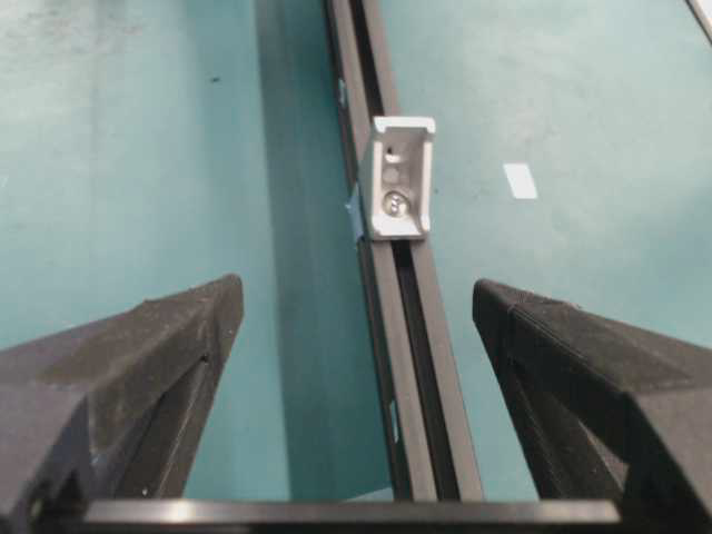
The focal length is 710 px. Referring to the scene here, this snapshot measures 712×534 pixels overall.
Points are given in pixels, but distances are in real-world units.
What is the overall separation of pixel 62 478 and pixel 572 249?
0.23 meters

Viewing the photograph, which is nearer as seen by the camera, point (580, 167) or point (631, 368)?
point (631, 368)

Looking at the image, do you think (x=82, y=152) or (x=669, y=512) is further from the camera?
(x=82, y=152)

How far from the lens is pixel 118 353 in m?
0.11

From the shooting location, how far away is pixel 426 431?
192 millimetres

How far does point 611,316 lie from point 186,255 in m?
0.16

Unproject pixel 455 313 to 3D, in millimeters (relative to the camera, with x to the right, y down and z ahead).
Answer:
(40, 18, 254)

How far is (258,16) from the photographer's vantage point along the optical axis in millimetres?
321

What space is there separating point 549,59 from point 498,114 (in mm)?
49

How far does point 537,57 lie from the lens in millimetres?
337

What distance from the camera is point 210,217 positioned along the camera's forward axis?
0.26 m

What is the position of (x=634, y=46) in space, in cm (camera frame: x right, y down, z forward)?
(14.5, -10.8, 35.2)

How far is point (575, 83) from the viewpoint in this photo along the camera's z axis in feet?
1.09

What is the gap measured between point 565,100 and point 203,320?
0.782 feet

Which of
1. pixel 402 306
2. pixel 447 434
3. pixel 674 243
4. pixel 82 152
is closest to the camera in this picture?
pixel 447 434

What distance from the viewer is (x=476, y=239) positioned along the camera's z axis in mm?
274

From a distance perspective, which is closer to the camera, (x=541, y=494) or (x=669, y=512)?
(x=669, y=512)

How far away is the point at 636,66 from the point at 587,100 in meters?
0.04

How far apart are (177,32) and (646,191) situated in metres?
0.21

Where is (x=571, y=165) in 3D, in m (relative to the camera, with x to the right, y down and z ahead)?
(0.097, -0.042, 0.302)

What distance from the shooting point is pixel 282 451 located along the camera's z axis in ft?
0.72

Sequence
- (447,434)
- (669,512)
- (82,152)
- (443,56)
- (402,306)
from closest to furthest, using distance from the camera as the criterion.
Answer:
(669,512) → (447,434) → (402,306) → (82,152) → (443,56)

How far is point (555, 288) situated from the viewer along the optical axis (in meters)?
0.27
